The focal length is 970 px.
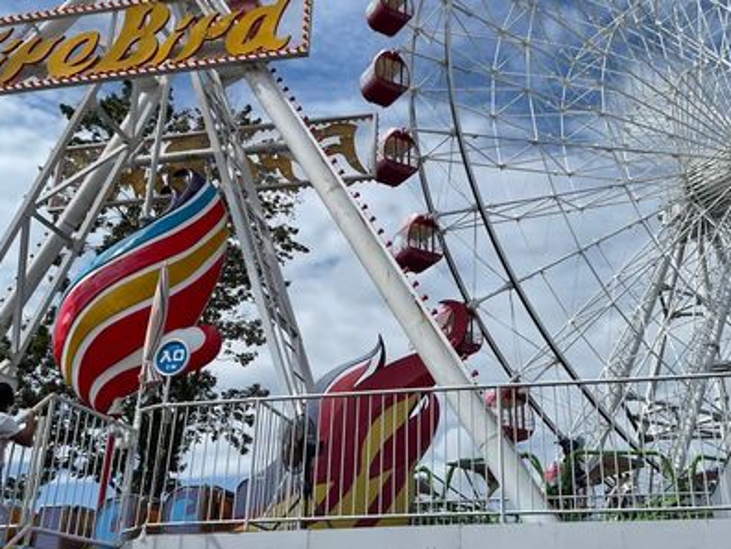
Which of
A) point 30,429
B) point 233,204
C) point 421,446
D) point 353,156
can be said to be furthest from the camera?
point 353,156

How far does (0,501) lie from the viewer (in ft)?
24.5

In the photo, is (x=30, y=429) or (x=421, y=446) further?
(x=421, y=446)

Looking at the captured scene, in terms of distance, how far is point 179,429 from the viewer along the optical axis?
8.78 m

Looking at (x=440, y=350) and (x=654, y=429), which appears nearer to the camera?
(x=440, y=350)

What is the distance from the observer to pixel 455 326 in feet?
57.2

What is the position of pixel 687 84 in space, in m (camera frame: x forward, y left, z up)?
(20.06, -6.86, 4.05)

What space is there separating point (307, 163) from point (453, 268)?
697 centimetres

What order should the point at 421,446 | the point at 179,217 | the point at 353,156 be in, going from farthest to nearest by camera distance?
the point at 353,156
the point at 179,217
the point at 421,446

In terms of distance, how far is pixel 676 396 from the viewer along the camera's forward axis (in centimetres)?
1335

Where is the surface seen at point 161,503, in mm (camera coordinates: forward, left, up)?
(8397, 1696, -1913)

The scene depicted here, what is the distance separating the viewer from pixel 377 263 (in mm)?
10846

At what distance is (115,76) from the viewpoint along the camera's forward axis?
13.2m

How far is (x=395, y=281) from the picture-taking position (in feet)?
35.0

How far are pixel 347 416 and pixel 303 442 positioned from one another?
1.48 feet

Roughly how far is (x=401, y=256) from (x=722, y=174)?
24.0ft

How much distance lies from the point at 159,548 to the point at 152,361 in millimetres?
1969

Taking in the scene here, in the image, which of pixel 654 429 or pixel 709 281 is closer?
pixel 654 429

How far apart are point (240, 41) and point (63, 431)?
6440 millimetres

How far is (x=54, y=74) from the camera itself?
13.6 m

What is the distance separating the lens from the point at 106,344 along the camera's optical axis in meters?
10.0

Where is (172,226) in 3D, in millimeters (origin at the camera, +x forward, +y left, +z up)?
(10910, 2114, 535)

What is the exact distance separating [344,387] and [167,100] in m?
4.78
